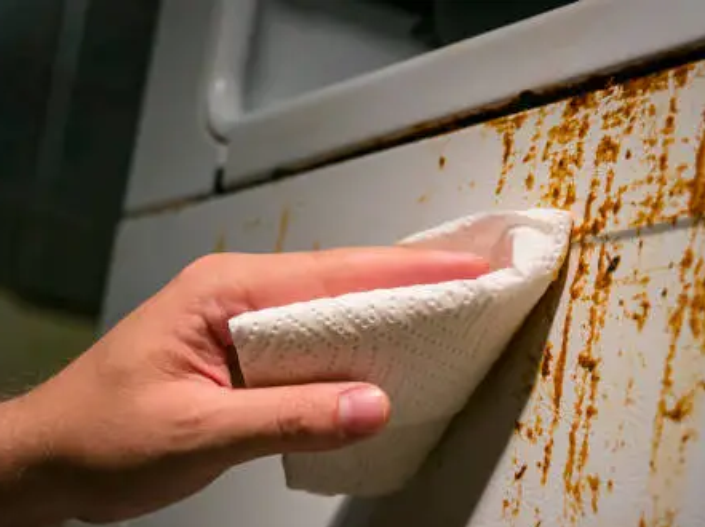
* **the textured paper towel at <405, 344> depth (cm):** 56
